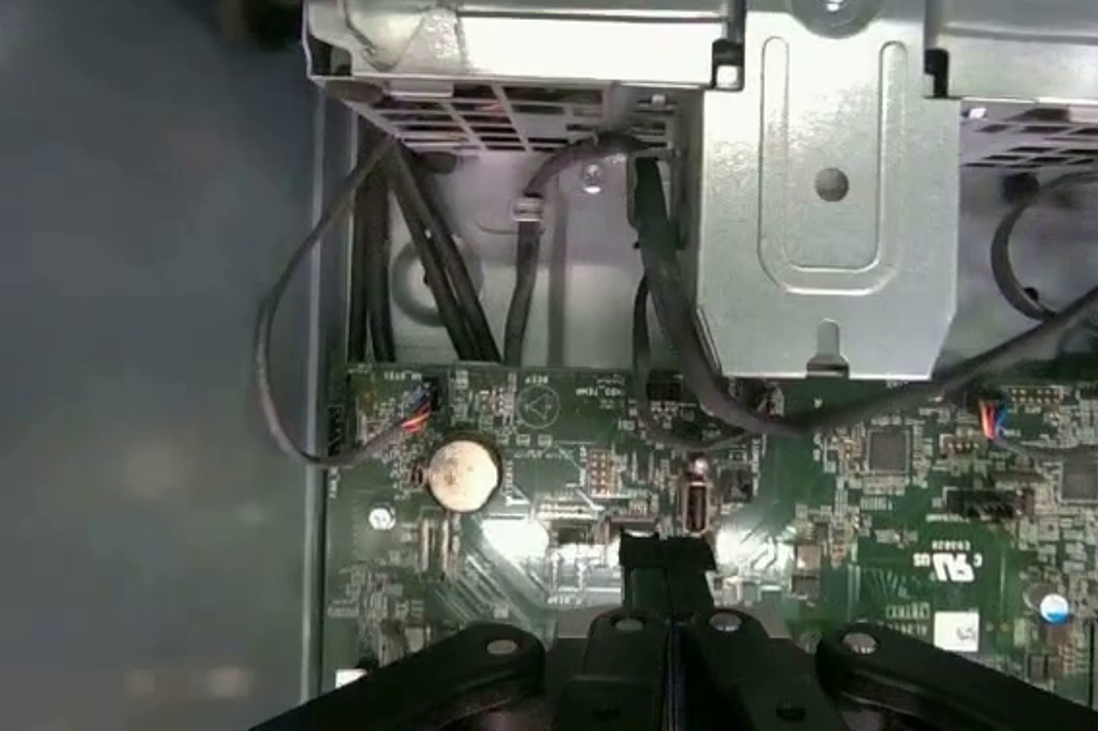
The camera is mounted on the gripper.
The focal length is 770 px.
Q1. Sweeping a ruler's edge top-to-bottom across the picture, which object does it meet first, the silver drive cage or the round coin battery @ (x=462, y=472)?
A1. the silver drive cage

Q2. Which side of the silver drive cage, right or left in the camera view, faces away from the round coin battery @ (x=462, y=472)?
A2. right

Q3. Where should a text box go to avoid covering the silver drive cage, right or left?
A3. left

